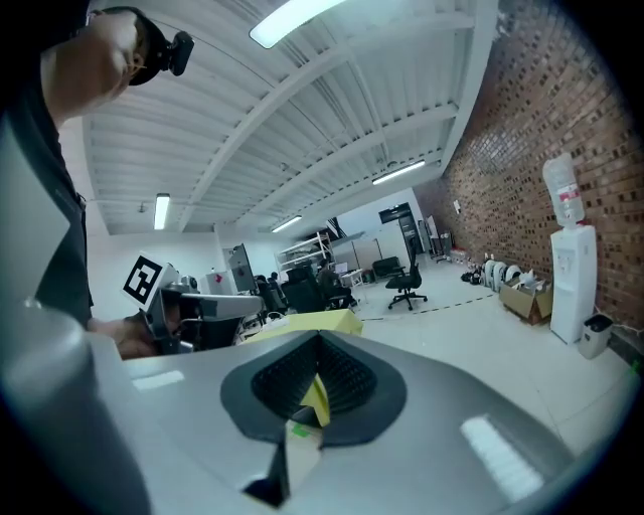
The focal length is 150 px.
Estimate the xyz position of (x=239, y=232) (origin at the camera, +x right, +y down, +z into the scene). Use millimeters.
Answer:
(-2390, -633, 4171)

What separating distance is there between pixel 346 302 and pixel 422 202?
4518 mm

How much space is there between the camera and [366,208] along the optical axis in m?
5.44

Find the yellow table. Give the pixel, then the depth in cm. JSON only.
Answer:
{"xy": [302, 322], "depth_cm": 105.7}

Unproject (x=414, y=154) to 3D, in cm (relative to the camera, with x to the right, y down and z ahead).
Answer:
(214.5, -229.9, 280.0)

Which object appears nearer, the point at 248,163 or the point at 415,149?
the point at 248,163

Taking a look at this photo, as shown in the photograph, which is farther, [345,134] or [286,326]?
[345,134]

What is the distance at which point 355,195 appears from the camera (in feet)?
13.46

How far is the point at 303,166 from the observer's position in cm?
257.7

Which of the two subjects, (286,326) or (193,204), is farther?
(193,204)

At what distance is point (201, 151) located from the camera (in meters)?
1.44

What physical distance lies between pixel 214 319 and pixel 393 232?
202.12 inches

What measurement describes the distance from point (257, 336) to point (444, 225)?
18.668 ft

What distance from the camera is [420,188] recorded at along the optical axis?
460.2 centimetres

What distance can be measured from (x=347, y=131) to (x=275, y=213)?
3.10 metres

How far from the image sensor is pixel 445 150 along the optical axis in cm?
233.7

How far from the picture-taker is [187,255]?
9.450ft

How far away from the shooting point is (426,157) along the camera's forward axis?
285.2 cm
